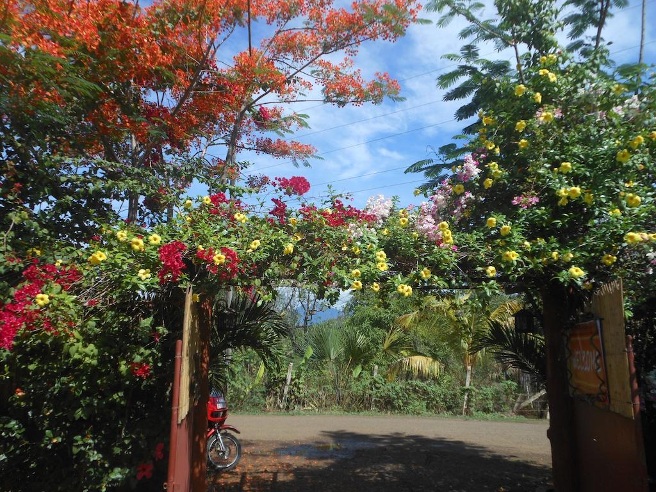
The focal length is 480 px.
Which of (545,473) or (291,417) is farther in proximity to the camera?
(291,417)

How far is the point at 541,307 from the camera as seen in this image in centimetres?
507

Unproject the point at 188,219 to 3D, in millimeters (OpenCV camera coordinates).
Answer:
(-1136, -216, 3869)

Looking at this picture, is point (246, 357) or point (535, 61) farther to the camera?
point (246, 357)

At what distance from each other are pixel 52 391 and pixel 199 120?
469 cm

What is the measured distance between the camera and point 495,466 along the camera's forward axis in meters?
7.05

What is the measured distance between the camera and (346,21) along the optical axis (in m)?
8.16

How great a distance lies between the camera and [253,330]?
5.18 m

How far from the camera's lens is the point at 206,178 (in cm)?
631

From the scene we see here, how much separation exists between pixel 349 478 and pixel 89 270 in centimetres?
458

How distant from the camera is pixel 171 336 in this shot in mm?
4066

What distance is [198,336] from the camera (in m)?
3.70

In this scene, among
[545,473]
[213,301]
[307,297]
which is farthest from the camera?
[307,297]

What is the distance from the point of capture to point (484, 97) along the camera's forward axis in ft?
20.1

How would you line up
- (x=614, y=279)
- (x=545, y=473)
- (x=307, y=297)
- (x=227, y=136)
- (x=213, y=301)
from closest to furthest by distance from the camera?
(x=614, y=279) → (x=213, y=301) → (x=545, y=473) → (x=227, y=136) → (x=307, y=297)

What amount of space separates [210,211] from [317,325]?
9324 millimetres

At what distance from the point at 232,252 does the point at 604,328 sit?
2.50m

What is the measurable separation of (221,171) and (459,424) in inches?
307

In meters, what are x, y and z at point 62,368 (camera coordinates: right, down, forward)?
(-2.00, 0.92, 3.59)

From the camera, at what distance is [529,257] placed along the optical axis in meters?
3.69

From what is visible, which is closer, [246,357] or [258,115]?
[258,115]

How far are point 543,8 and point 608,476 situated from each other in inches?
199

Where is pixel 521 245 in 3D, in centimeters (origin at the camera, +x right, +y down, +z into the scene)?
(147, 0, 363)
